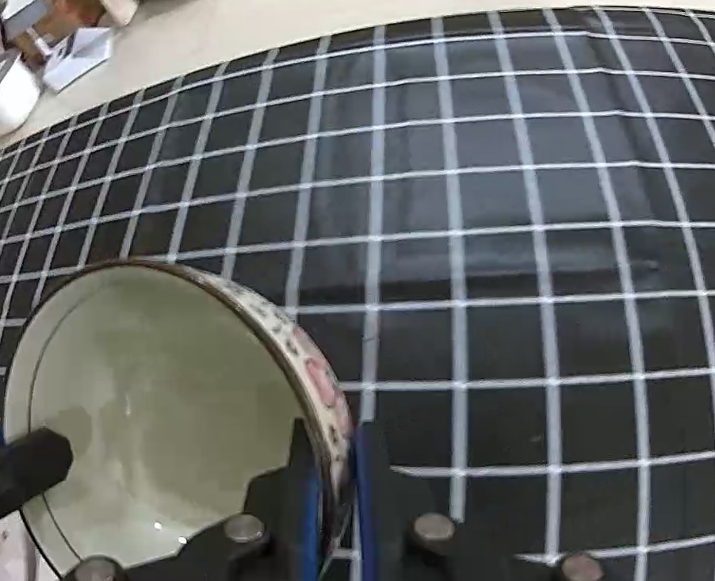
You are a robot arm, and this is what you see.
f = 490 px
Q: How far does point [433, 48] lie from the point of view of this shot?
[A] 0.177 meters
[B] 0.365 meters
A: [B] 0.365 meters
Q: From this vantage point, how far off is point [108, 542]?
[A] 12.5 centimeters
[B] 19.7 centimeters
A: [A] 12.5 centimeters
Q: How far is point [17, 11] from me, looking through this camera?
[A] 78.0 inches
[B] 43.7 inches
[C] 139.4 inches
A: [B] 43.7 inches
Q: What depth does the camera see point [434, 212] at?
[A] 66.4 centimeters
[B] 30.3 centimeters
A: [B] 30.3 centimeters
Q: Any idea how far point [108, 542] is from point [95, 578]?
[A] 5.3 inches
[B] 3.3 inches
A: [B] 3.3 inches
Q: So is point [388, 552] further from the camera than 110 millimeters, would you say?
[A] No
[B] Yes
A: [A] No
